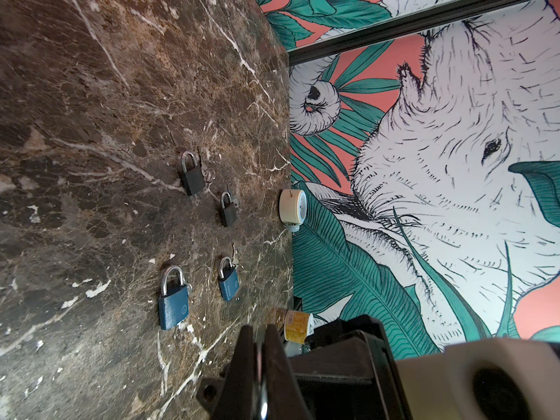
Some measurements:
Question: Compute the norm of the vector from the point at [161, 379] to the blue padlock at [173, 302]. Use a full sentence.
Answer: The point at [161, 379] and the blue padlock at [173, 302] are 8.5 centimeters apart.

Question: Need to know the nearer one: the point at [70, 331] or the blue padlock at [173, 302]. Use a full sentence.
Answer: Comparing how far the point at [70, 331] and the blue padlock at [173, 302] are from the camera, the nearer is the point at [70, 331].

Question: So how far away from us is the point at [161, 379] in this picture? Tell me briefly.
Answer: The depth of the point at [161, 379] is 26.3 centimeters.

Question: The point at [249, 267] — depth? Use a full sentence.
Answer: The camera sees the point at [249, 267] at a depth of 46.1 centimeters.

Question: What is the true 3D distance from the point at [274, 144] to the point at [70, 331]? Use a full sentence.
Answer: The straight-line distance between the point at [274, 144] and the point at [70, 331] is 49.2 centimeters.

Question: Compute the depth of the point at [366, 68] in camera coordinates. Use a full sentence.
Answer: Seen from the camera, the point at [366, 68] lies at a depth of 68.7 centimeters.

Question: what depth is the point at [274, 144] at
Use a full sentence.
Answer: The camera sees the point at [274, 144] at a depth of 57.6 centimeters.

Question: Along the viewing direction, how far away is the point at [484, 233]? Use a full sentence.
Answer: From the viewpoint of this photo, the point at [484, 233] is 61.7 centimeters away.

